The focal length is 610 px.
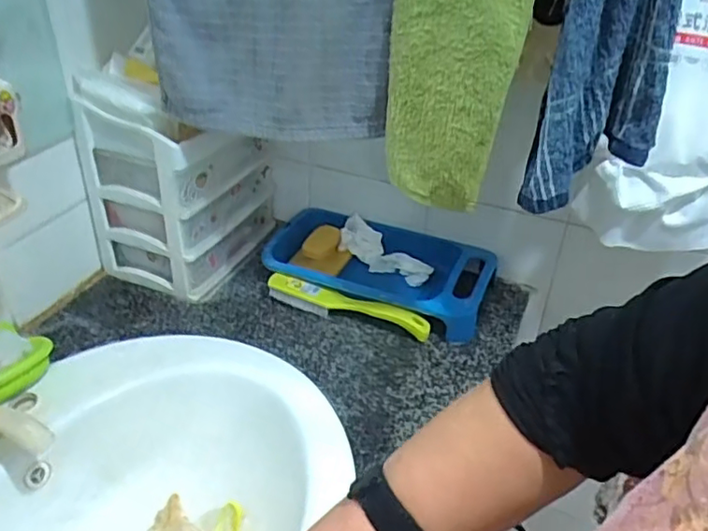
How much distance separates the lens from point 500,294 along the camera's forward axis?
0.918 meters

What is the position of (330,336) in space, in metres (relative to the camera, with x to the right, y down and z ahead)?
(-0.032, 0.095, 0.829)

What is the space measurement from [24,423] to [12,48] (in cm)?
44.5

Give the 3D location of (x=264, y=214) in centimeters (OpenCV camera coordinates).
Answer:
(-14.8, -8.4, 101.4)

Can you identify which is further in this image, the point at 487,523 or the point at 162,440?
the point at 162,440

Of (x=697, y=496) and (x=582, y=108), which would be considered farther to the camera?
(x=582, y=108)

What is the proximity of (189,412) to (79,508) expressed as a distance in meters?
0.154

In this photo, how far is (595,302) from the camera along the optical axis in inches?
36.54

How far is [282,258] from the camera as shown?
2.944 ft

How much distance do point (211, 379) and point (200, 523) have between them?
0.541ft

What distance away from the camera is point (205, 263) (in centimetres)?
87.7

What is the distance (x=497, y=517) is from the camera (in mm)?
348

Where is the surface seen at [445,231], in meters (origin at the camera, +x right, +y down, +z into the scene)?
(0.142, -0.053, 0.950)

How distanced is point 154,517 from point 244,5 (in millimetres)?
586

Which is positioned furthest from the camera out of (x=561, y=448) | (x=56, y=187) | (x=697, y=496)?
(x=56, y=187)

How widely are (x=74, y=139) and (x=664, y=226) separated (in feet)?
2.443

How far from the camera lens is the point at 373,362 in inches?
31.10

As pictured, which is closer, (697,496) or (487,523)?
(697,496)

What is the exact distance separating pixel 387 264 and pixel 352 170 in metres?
0.156

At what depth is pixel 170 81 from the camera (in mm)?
694

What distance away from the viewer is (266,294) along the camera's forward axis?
891mm

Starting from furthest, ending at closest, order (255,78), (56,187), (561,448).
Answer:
(56,187)
(255,78)
(561,448)

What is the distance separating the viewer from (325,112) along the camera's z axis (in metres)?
0.650
